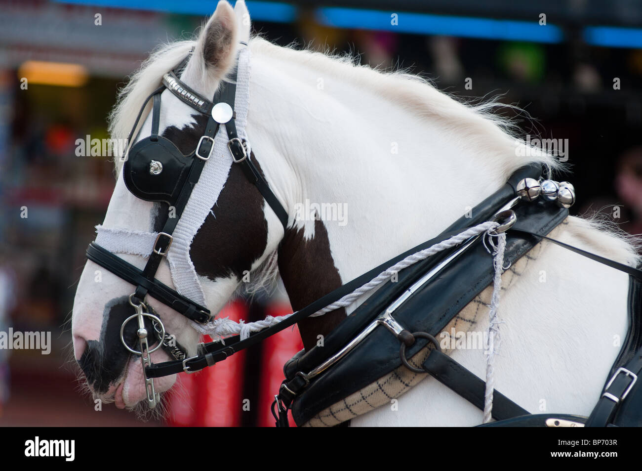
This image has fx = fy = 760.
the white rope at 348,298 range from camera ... 3.9 feet
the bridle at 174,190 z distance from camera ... 3.9 feet
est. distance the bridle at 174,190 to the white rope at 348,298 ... 1.0 feet
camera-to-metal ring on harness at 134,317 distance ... 3.9 feet
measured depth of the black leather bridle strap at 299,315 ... 4.0 feet
